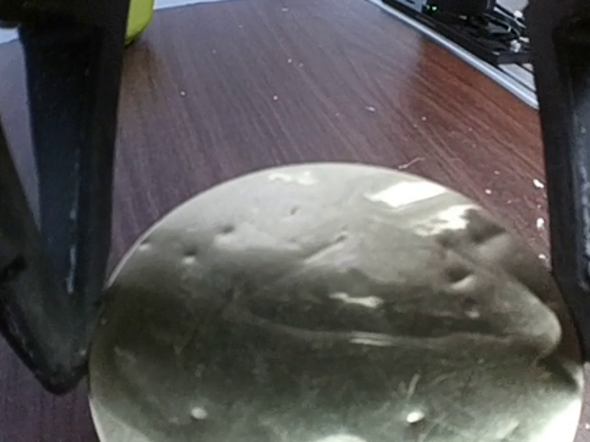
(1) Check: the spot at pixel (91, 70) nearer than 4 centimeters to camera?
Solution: no
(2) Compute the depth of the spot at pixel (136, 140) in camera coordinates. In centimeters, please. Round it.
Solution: 23 centimeters
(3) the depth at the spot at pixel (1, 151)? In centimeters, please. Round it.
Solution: 5 centimeters
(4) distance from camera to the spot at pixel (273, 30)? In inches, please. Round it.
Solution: 14 inches
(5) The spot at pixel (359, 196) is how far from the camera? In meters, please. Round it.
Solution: 0.09 meters
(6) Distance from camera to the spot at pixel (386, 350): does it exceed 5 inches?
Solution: no
